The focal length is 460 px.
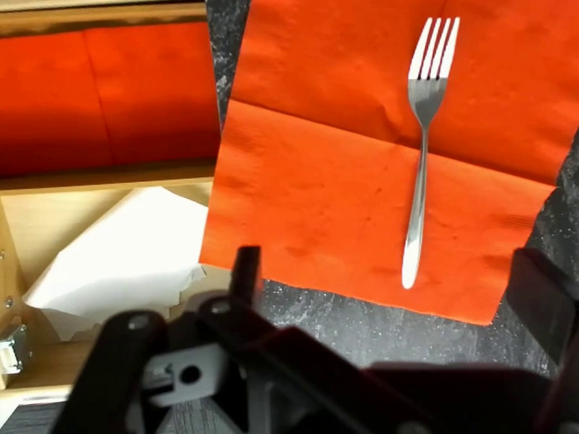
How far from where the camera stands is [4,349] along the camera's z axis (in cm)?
47.9

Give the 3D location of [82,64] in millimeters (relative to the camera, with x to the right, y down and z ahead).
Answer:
(-195, -143, 439)

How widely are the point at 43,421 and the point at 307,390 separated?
5.741 feet

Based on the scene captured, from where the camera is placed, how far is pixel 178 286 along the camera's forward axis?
53.1 centimetres

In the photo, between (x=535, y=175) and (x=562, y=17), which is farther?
(x=535, y=175)

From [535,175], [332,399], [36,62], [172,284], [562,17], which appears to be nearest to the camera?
[332,399]

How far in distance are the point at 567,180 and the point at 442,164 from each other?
9.5 centimetres

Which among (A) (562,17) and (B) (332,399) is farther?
(A) (562,17)

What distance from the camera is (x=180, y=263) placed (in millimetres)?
520

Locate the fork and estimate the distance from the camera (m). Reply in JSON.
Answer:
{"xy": [423, 153], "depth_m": 0.320}

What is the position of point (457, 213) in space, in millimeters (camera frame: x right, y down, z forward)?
(125, -2, 340)

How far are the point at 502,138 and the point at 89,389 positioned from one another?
0.312m

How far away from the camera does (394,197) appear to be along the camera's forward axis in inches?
13.19

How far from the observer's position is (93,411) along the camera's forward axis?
8.2 cm

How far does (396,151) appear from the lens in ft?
1.060

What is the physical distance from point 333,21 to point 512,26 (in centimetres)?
11.7

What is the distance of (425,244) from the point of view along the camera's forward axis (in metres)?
0.348

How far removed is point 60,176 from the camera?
456 millimetres
